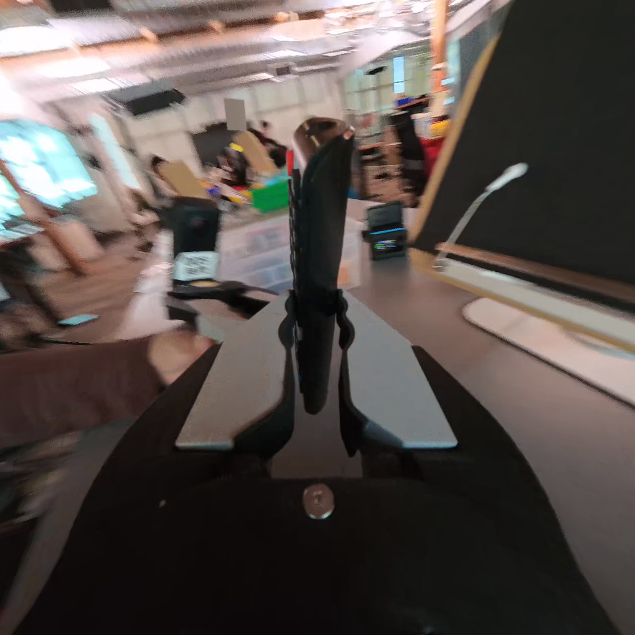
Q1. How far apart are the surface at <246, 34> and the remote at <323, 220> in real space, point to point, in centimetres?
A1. 712.7

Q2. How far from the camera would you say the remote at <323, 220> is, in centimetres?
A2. 9.3

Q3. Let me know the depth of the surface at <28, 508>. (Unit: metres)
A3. 1.059

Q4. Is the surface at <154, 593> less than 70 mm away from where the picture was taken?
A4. Yep.

